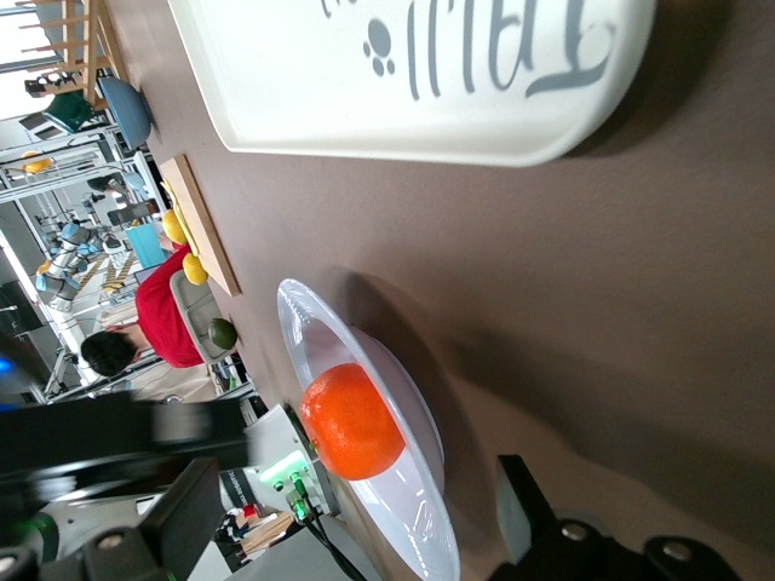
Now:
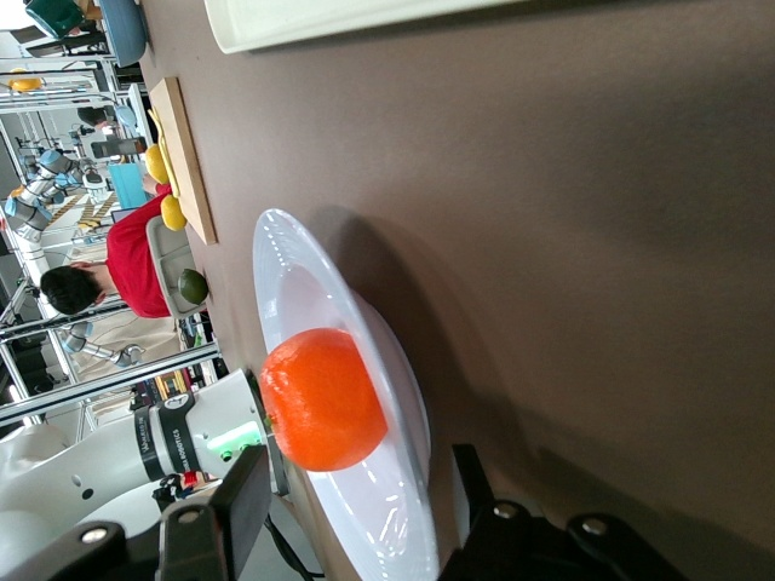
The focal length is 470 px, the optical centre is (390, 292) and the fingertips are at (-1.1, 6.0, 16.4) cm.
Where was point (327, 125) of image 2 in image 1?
[322, 206]
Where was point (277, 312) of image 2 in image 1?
[305, 356]
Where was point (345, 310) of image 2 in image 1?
[355, 354]
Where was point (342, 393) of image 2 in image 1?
[365, 416]
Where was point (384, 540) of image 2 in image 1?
[417, 528]
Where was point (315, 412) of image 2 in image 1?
[347, 432]
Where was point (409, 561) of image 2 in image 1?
[437, 542]
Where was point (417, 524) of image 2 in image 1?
[438, 511]
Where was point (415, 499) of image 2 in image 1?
[435, 491]
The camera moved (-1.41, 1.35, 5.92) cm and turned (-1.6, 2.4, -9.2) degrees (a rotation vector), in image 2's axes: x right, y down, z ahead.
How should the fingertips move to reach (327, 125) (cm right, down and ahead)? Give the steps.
In image 1: (322, 206)
Lens distortion: small
Without the rotation = (322, 206) rotated by (1.6, -2.4, 9.2) degrees = (317, 180)
Disparity in y = 180 - 125 = 55 px
Pixels from centre = 180 - 292 = -112 px
Depth = (focal length * move down - pixels from centre * move ahead) / disparity = (470 * 1.35 - (-112) * 5.92) / 55 = (634.5 - (-663.04)) / 55 = 1297.54 / 55 = 23.6 cm
Right of the camera = (x - centre x) * depth / focal length = (327 - 390) * 23.6 / 470 = -3.2 cm
Down from the camera = (y - centre y) * depth / focal length = (125 - 292) * 23.6 / 470 = -8.4 cm
Offset = (right, down, depth) - fingertips = (-3.2, -8.4, 23.6) - (-1.1, 6.0, 16.4) = (-2.1, -14.4, 7.2) cm
Between the fingers? no
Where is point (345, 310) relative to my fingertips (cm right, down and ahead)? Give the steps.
In image 1: (355, 354)
Lens distortion: small
Without the rotation = (355, 354) rotated by (1.6, -2.4, 9.2) degrees = (327, 333)
Disparity in y = 333 - 310 = 23 px
Pixels from centre = 333 - 292 = 41 px
Depth = (focal length * move down - pixels from centre * move ahead) / disparity = (470 * 1.35 - 41 * 5.92) / 23 = (634.5 - 242.72) / 23 = 391.78 / 23 = 17.0 cm
Right of the camera = (x - centre x) * depth / focal length = (345 - 390) * 17.0 / 470 = -1.6 cm
Down from the camera = (y - centre y) * depth / focal length = (310 - 292) * 17.0 / 470 = 0.7 cm
Offset = (right, down, depth) - fingertips = (-1.6, 0.7, 17.0) - (-1.1, 6.0, 16.4) = (-0.5, -5.3, 0.6) cm
Between the fingers? no
